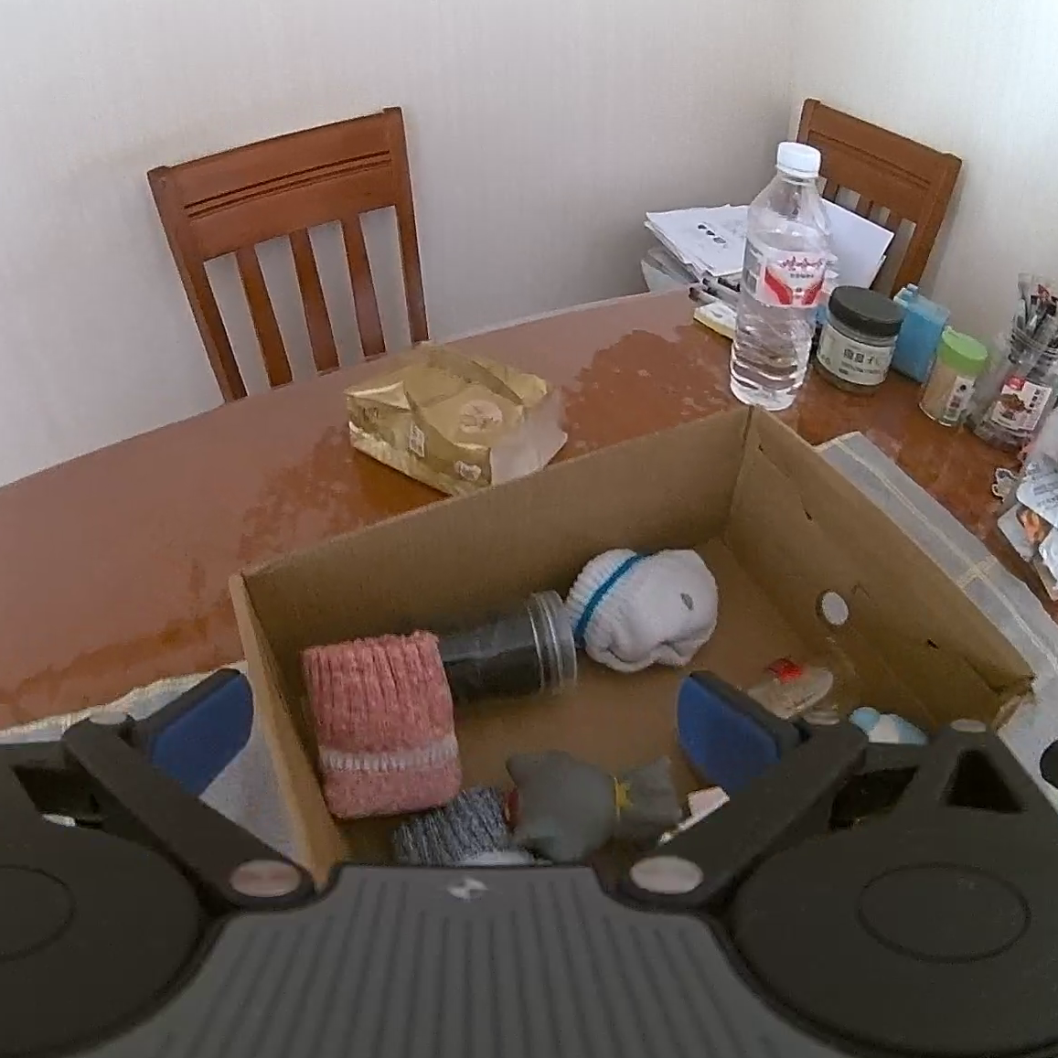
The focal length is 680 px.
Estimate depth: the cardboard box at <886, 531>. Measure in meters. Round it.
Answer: Roughly 0.28 m.
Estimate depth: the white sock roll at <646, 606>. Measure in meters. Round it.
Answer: Roughly 0.33 m.
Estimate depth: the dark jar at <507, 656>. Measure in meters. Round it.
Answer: Roughly 0.32 m.
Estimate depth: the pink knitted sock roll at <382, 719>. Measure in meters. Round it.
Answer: Roughly 0.27 m.
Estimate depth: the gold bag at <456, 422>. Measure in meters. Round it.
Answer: Roughly 0.44 m.
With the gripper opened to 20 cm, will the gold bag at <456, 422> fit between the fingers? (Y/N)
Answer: Y
